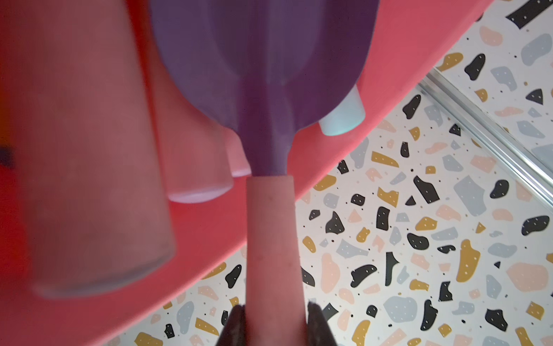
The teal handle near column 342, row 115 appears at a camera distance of 12.3 centimeters.
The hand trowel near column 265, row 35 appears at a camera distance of 7.7 centimeters.
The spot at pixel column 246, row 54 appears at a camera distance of 7.8 centimeters.
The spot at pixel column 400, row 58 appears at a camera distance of 12.9 centimeters.
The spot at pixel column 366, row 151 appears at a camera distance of 49.0 centimeters.
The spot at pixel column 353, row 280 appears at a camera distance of 47.0 centimeters.
